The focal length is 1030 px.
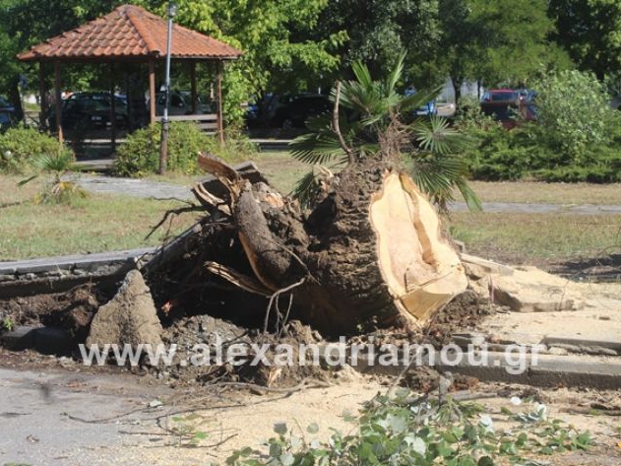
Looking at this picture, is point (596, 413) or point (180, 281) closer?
point (596, 413)

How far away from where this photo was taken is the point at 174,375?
704 cm

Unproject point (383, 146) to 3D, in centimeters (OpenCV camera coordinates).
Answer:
(56, -67, 795)

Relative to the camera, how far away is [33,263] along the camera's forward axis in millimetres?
8670

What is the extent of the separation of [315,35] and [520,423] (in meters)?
26.3

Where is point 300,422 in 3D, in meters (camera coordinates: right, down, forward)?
(-0.06, 1.08, 5.87)

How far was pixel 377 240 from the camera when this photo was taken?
7017mm

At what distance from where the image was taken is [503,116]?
32.6m

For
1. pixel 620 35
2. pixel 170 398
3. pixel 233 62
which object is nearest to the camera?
pixel 170 398

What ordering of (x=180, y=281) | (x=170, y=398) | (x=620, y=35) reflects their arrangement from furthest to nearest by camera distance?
(x=620, y=35), (x=180, y=281), (x=170, y=398)

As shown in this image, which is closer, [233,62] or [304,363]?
[304,363]

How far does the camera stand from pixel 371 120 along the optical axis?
29.1 ft

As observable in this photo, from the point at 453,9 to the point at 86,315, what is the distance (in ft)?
86.3

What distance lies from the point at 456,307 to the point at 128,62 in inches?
768

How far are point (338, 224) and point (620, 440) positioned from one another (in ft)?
8.33

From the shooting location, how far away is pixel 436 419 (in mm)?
5555

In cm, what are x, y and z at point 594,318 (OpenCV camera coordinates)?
(205, 62, 743)

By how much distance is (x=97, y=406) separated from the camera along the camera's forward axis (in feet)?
21.1

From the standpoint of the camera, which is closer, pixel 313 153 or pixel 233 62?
pixel 313 153

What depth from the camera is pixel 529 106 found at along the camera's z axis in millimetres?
26909

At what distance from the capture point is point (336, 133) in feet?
27.4

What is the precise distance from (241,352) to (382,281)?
1103 millimetres

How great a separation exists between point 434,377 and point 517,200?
10709mm
